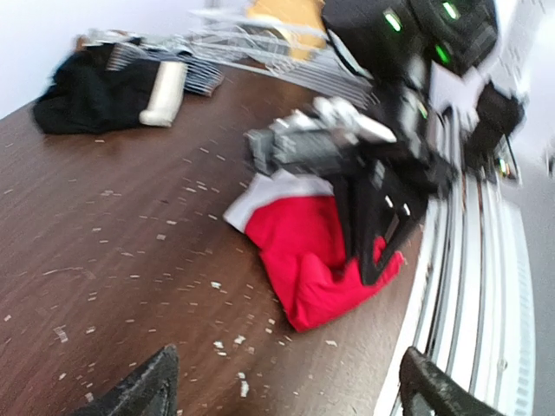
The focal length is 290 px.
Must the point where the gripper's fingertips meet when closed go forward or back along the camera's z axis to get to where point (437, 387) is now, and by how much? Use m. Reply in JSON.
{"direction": "back", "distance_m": 0.029}

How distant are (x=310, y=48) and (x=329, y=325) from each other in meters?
0.551

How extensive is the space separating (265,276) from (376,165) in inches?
4.97

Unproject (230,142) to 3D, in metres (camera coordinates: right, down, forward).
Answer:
(-0.070, -0.093, 0.358)

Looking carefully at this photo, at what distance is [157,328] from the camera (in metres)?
0.193

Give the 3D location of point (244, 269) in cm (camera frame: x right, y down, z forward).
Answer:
(-3.4, 4.5, 24.0)

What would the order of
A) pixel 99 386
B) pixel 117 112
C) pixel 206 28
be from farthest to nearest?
pixel 206 28
pixel 117 112
pixel 99 386

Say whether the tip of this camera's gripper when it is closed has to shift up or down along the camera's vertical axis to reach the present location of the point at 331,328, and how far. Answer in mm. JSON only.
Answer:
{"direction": "down", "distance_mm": 36}

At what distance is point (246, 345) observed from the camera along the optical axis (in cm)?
19.7

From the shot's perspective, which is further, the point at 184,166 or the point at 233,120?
the point at 233,120

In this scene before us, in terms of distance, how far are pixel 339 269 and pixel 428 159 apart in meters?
0.107

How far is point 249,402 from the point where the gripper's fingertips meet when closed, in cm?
10.9

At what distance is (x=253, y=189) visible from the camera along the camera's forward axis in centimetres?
30.0

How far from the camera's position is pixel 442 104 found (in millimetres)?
630

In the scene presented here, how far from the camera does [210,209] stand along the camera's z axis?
10.96 inches

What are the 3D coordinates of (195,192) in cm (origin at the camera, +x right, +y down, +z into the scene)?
(-9.3, -2.4, 29.0)

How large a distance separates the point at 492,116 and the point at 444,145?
0.108 meters

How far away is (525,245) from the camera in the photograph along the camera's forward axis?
315mm

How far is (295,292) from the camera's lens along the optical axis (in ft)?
0.697

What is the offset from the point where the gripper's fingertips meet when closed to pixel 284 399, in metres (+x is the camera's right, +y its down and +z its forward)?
(-0.001, 0.074, 0.081)

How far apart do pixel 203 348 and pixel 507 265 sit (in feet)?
1.144

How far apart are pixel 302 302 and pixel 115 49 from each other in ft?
1.465

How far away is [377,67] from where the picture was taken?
0.189 m

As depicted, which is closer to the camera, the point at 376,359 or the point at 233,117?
the point at 376,359

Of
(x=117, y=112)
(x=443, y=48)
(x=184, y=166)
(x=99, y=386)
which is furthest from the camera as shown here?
(x=117, y=112)

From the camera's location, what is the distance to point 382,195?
0.625 ft
